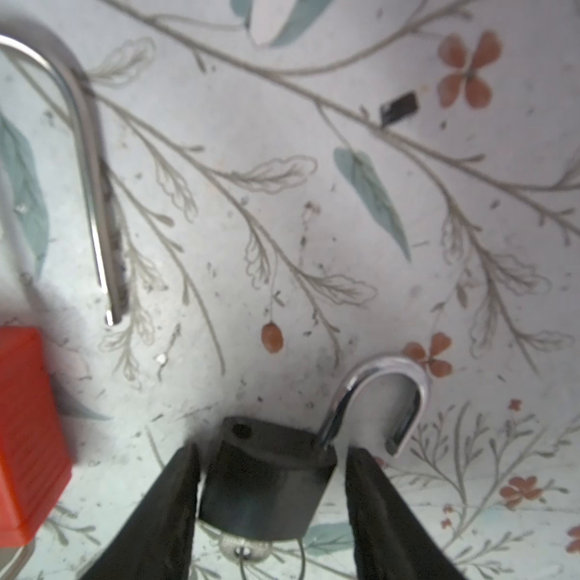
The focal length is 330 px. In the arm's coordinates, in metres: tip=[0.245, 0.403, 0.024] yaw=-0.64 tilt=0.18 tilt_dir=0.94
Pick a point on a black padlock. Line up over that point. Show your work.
Black padlock: pixel (265, 495)
Going straight down, the gripper lands at: (270, 465)
Gap right in the picture ≈ -0.001 m
Gap up in the picture ≈ 0.002 m
Picture right, in the arm's axes = (cos(yaw), sin(yaw)) = (cos(-0.64), sin(-0.64)) = (0.802, -0.597)
Picture up, in the arm's axes = (-sin(yaw), cos(yaw)) = (0.597, 0.802)
Move = gap right × picture right + gap up × picture up = -0.001 × (0.802, -0.597) + 0.002 × (0.597, 0.802) = (0.000, 0.002) m
New position = tip + move = (0.245, 0.403) + (0.000, 0.002) = (0.245, 0.405) m
Distance to move = √(0.000² + 0.002²) = 0.002 m
Lined up before the move (within 0.02 m)? 0.002 < 0.02, so yes
